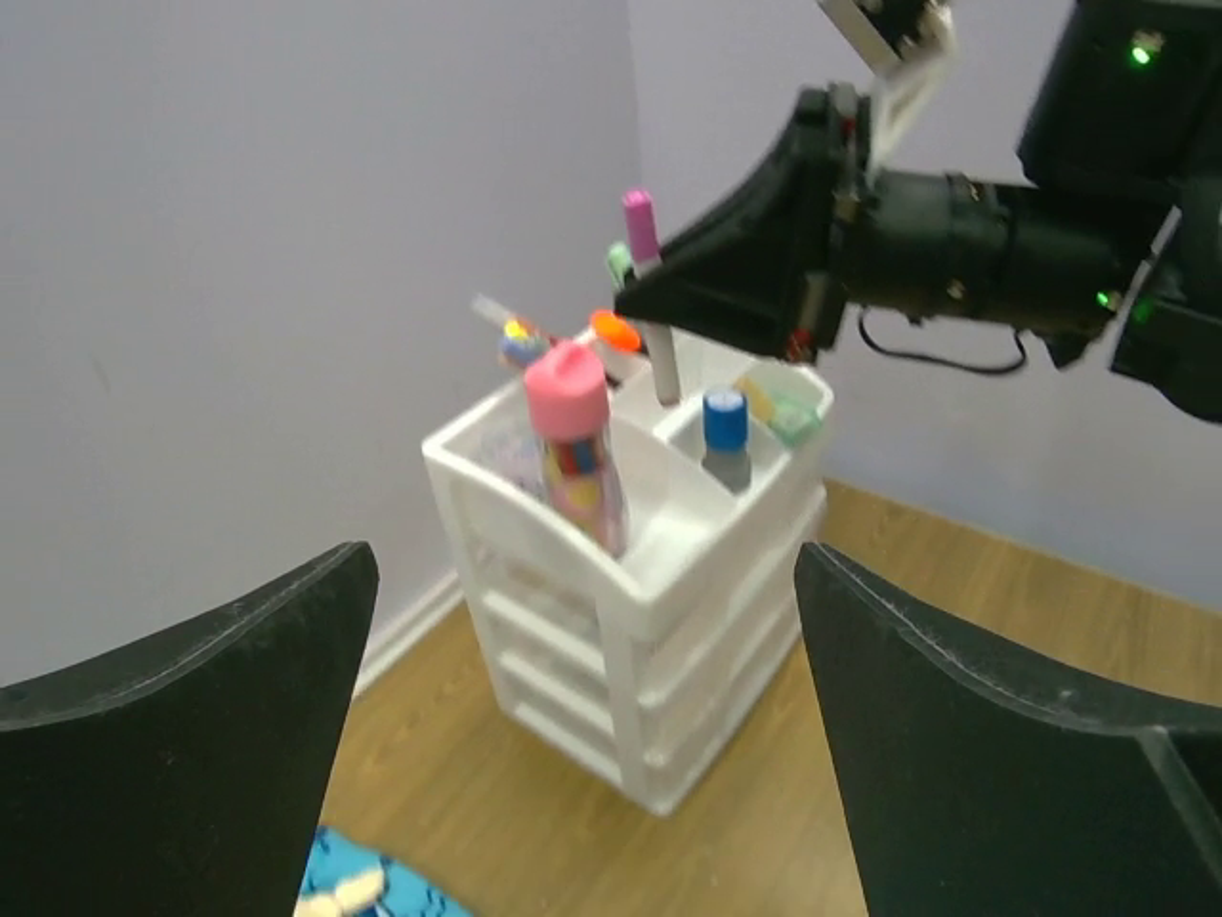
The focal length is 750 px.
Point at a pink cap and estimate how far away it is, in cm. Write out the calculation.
Location: (566, 383)
Edge pixels: (559, 343), (573, 439)
Apparent size = sqrt((573 - 559)^2 + (439 - 343)^2) = 97 px
True size ≈ 4.9 cm
Depth = focal length * true size / apparent size = 750 * 4.9 / 97 = 37.9 cm
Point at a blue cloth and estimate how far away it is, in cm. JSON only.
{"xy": [337, 858], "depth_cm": 49.6}
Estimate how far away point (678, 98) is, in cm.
71.3
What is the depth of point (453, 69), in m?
0.567
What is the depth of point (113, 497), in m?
0.468
